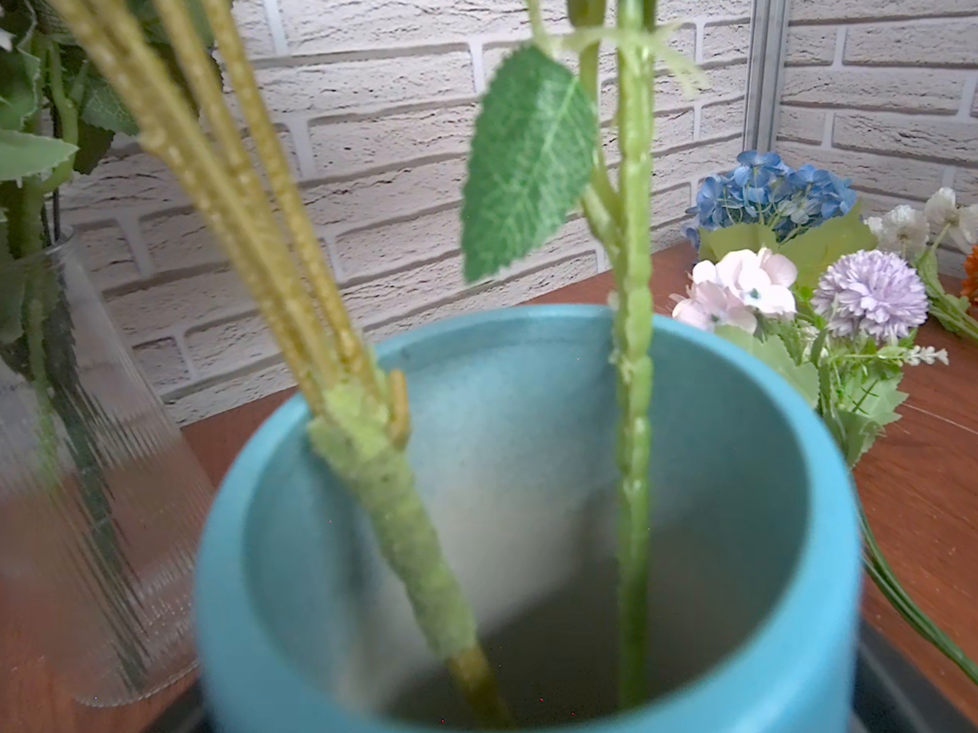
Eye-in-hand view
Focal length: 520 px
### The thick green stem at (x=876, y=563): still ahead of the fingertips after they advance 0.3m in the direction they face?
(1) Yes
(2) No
2

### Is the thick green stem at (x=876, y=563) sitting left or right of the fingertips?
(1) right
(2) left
1

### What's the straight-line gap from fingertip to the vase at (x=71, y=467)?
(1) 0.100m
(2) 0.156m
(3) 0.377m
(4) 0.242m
4

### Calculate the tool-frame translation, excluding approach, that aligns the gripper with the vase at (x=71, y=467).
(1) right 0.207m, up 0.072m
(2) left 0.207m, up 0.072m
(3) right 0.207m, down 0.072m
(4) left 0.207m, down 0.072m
4

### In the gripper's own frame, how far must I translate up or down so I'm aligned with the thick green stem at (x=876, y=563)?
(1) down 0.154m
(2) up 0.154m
1

